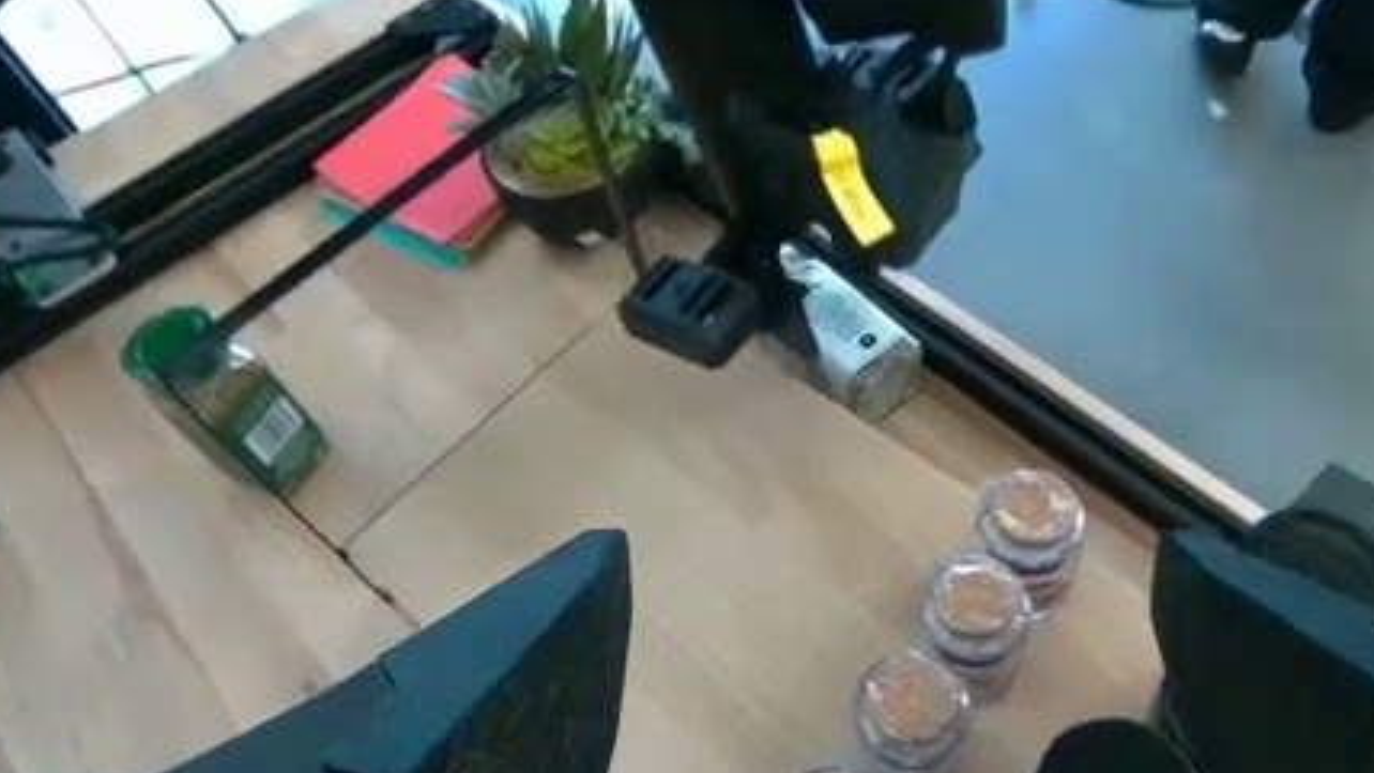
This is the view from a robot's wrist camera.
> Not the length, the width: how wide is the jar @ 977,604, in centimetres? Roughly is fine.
4 cm.
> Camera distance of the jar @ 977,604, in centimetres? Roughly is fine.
36 cm.
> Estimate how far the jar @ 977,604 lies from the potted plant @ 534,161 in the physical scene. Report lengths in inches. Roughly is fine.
14 in.
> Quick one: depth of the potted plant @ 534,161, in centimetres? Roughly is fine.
57 cm.
